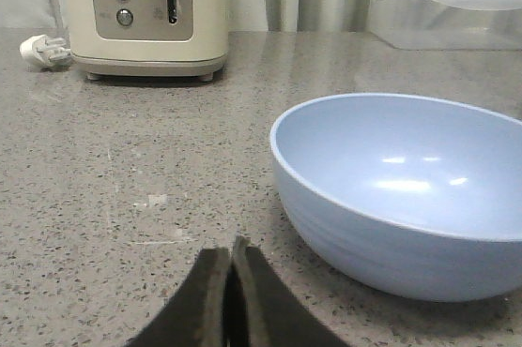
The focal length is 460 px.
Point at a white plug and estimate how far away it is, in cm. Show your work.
Pixel: (43, 51)
Edges: (45, 35), (45, 67)
Size in pixels = 67 − 35 = 32 px
Actual size ≈ 3.3 cm
Distance = focal length × actual size ÷ size in pixels = 460 × 3.3 ÷ 32 = 47.4 cm
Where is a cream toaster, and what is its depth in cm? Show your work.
Pixel: (141, 21)
Edges: (69, 23), (227, 23)
Size in pixels = 227 − 69 = 158 px
Actual size ≈ 14.0 cm
Distance = focal length × actual size ÷ size in pixels = 460 × 14.0 ÷ 158 = 40.8 cm
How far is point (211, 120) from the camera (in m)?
0.368
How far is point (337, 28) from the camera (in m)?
0.686
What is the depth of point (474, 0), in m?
0.540
